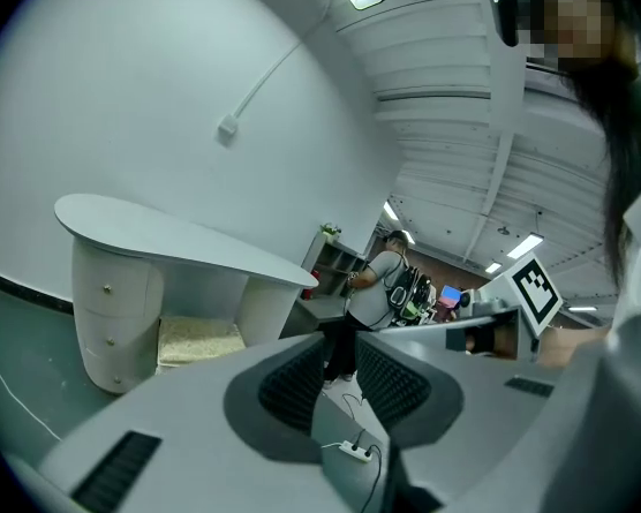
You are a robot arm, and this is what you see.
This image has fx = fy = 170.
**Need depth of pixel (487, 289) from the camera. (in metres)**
0.141

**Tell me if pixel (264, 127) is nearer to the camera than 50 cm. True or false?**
False

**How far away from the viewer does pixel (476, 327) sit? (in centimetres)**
10.9

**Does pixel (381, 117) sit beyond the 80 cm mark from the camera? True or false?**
True

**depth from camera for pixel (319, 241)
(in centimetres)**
153.2

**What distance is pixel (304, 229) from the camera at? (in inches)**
57.2

